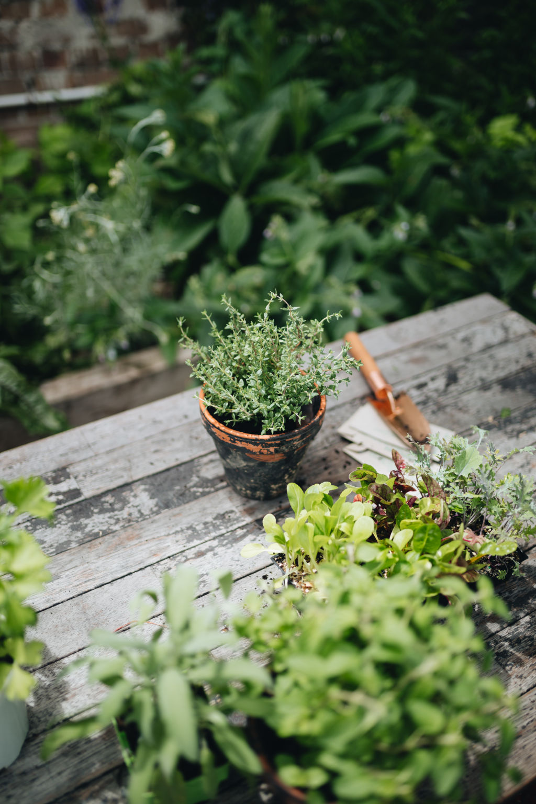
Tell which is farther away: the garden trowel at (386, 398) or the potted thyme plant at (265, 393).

the garden trowel

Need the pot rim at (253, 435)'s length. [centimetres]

roughly 12.2 cm

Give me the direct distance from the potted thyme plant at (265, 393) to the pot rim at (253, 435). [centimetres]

roughly 4.8 cm

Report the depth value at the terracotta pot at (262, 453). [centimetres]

roughly 70.4 cm

